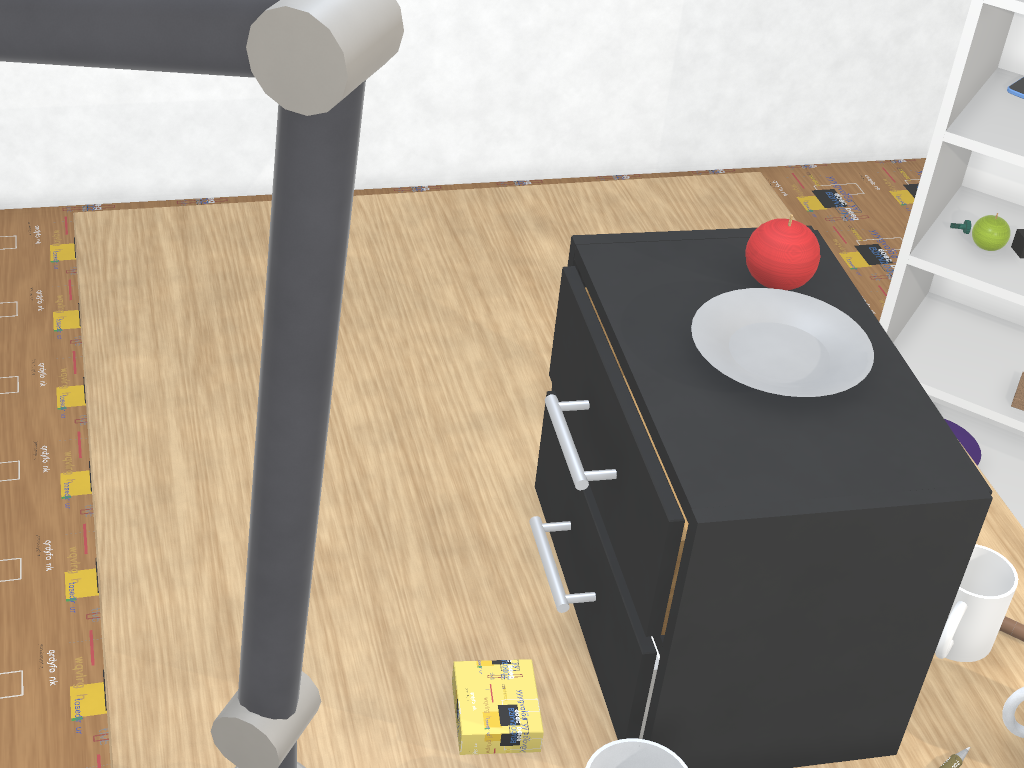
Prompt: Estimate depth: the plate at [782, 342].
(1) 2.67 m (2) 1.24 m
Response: 2

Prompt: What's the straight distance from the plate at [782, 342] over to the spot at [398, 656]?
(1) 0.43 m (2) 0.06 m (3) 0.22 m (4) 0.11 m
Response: 1

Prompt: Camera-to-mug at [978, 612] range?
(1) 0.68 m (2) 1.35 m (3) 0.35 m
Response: 2

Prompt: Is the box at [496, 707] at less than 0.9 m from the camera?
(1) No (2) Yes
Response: 1

